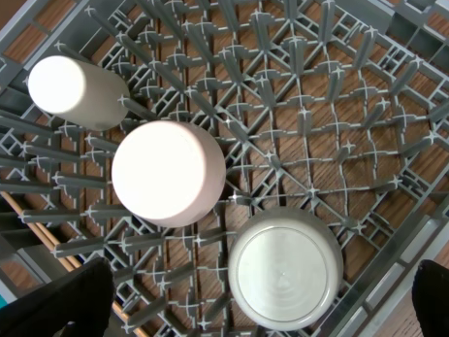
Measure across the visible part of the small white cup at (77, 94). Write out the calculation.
True span ~ 6.0 cm
Endpoints: (68, 119), (90, 64)
Span in pixels = sqrt((90 - 68)**2 + (119 - 64)**2) = 59 px
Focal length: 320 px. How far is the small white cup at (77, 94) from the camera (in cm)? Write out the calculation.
Depth = focal length * true span / span in pixels = 320 * 6.0 / 59 = 32.5 cm
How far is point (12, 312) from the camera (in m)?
0.062
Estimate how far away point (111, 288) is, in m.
0.096
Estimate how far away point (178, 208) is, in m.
0.302
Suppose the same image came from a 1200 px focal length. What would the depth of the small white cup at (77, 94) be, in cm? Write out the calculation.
Depth = focal length * true span / span in pixels = 1200 * 6.0 / 59 = 122.0 cm
